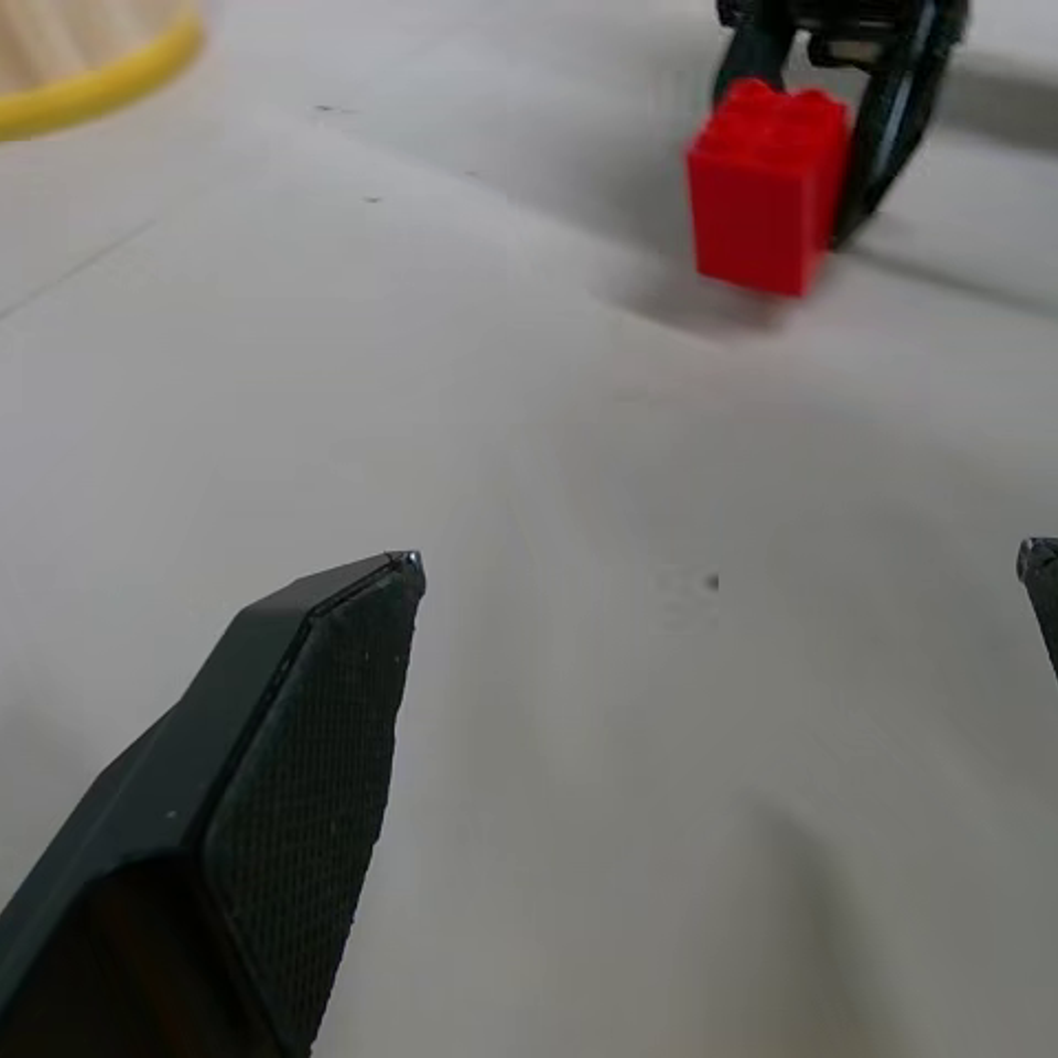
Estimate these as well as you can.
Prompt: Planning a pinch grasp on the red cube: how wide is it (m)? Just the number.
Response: 0.039

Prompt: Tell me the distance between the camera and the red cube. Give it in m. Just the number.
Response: 0.204

